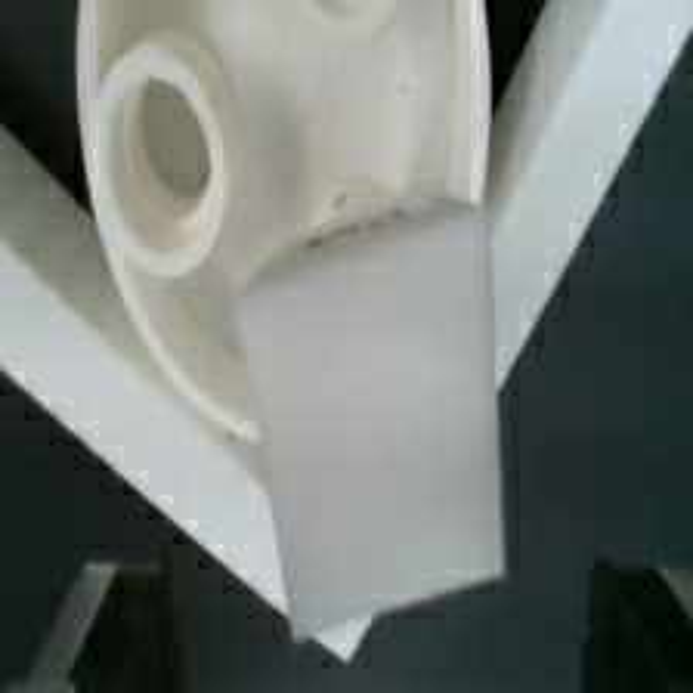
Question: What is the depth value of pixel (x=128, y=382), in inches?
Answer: Close to 5 inches.

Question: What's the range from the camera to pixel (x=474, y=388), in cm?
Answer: The depth is 7 centimeters.

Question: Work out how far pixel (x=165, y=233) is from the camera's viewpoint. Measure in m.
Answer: Close to 0.13 meters.

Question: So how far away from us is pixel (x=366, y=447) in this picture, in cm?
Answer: Its depth is about 7 centimeters.

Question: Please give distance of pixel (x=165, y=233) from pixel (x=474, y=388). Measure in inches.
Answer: They're about 4 inches apart.

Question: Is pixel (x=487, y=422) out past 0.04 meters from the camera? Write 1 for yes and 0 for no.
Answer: 1

